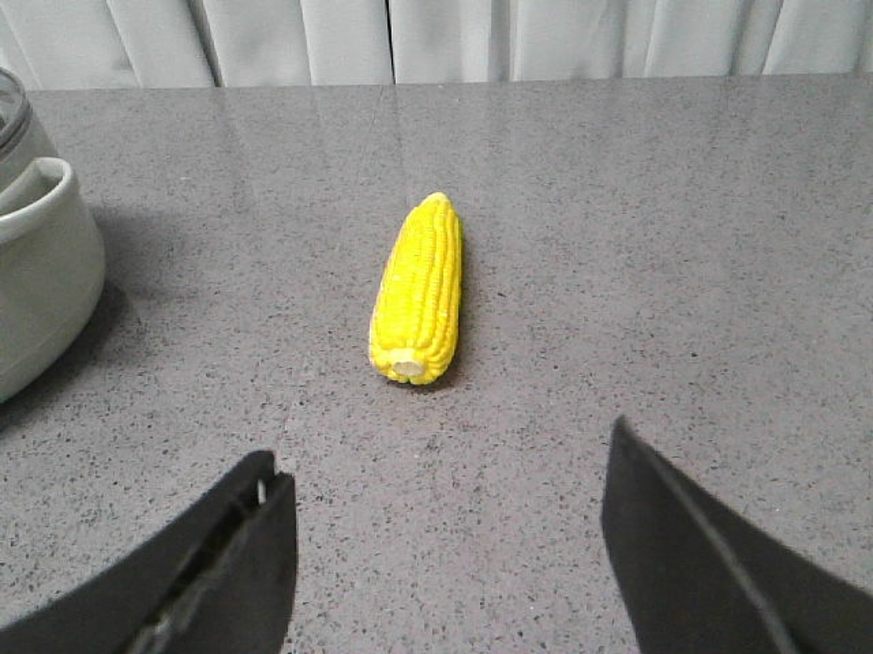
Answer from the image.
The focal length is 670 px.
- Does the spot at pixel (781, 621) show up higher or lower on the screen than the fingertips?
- lower
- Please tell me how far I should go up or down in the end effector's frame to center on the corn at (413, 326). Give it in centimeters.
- 6.8 cm down
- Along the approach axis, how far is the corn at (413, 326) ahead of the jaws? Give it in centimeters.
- ~24.9 cm
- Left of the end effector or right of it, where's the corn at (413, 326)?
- left
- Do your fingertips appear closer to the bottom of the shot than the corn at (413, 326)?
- yes
